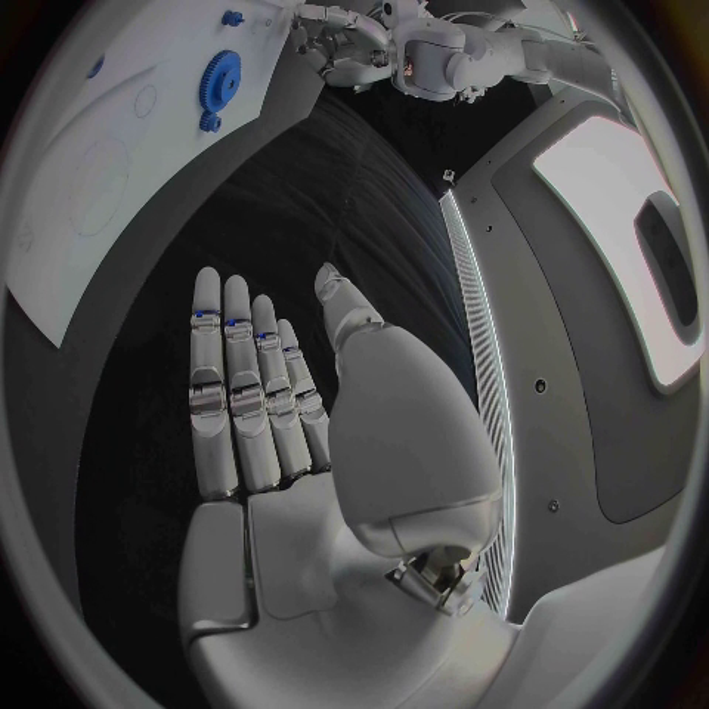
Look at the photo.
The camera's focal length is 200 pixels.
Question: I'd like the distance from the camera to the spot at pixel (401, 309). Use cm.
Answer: Maybe 105.2 centimetres.

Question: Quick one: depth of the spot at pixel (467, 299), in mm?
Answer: Estimated at 1846 millimetres.

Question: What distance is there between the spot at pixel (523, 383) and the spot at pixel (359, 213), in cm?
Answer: Estimated: 152.1 centimetres.

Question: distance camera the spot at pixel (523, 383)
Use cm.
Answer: 115.0 centimetres from the camera.

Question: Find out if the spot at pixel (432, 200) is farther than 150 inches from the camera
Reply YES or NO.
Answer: NO

